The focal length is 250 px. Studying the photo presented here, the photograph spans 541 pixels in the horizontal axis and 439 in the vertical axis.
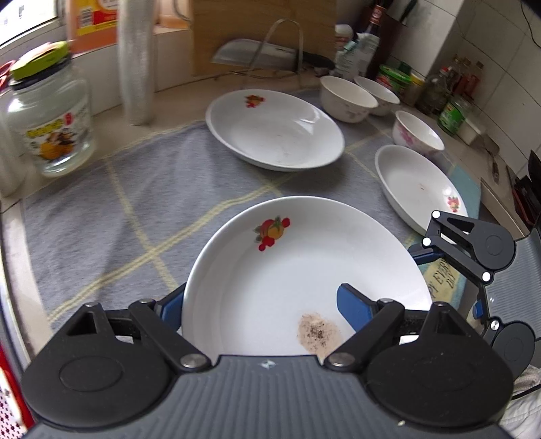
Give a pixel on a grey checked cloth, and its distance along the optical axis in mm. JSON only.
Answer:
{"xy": [135, 188], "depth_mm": 235}

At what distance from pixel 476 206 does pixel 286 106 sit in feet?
1.432

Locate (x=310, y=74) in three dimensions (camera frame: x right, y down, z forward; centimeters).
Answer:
(10.3, -36.9, 52.4)

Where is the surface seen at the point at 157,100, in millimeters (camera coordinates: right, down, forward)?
(-179, -204, 342)

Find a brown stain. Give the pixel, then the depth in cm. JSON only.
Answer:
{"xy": [318, 333], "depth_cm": 15.4}

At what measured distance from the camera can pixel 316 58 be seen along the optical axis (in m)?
0.411

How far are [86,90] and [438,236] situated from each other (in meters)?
0.384

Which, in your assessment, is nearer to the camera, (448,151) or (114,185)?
(114,185)

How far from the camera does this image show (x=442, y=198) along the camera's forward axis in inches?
13.69

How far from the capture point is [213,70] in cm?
31.2

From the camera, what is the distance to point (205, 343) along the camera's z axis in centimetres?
12.2

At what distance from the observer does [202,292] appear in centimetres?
13.3

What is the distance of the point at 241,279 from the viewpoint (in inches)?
6.18

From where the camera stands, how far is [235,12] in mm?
270

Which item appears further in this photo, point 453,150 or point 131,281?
point 453,150

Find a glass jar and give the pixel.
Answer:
[47, 111]

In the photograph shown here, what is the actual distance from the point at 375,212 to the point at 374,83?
1.250 feet

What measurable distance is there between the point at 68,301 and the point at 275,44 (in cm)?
44.9

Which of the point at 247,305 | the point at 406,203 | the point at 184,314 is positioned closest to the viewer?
the point at 184,314

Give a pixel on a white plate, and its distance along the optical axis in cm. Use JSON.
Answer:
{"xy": [304, 270], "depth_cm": 17.4}

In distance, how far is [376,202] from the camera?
1.012ft
